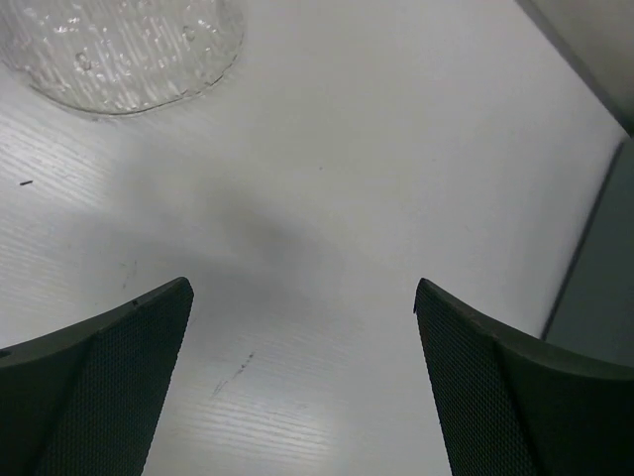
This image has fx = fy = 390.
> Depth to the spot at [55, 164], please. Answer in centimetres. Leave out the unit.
22.7
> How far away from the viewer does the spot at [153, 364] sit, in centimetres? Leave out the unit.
11.4
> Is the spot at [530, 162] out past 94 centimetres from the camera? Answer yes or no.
no
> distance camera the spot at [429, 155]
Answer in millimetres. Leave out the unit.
344
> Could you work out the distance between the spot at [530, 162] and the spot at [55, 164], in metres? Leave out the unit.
0.416
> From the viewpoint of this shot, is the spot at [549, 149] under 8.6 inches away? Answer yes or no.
no
